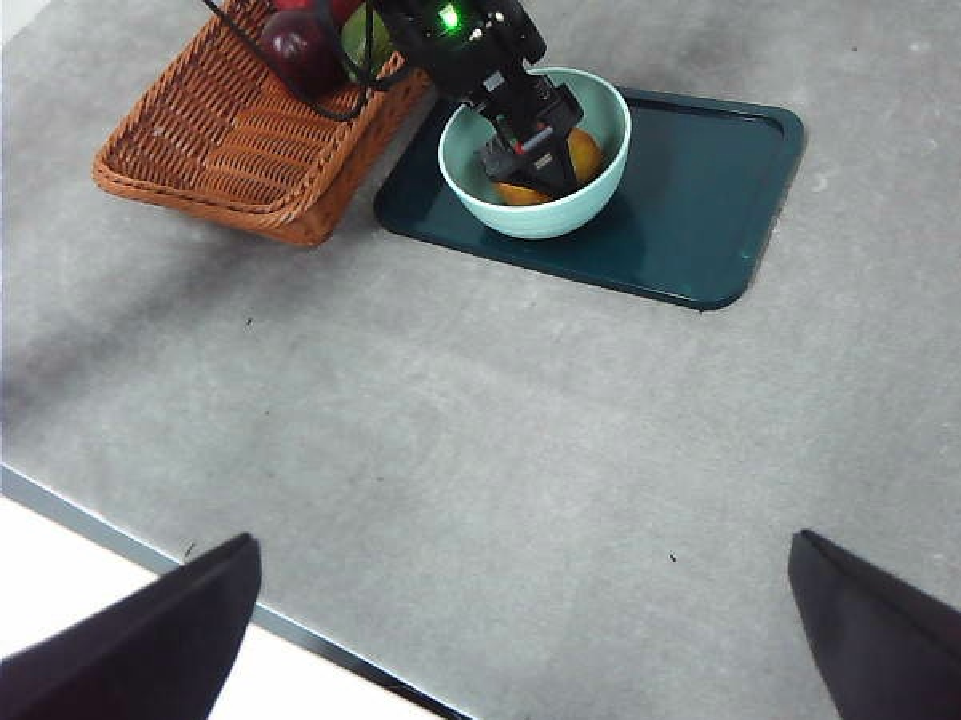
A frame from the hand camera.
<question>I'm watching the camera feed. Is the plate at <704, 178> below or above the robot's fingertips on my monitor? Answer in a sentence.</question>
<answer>In the 2D image, the plate at <704, 178> is above the robot's fingertips.</answer>
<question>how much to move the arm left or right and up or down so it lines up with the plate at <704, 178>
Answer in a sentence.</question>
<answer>Shift it 4.6 in to the right and 1.0 in up.</answer>
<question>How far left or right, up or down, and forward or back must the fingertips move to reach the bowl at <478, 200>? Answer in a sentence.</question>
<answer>The fingertips need to go 1.1 in to the left, 0.6 in up and 14.2 in forward.</answer>
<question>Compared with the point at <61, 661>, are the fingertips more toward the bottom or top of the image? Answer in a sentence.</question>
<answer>The fingertips are closer to the top edge than the point at <61, 661>.</answer>
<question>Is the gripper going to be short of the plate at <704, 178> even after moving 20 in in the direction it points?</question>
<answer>Nope</answer>
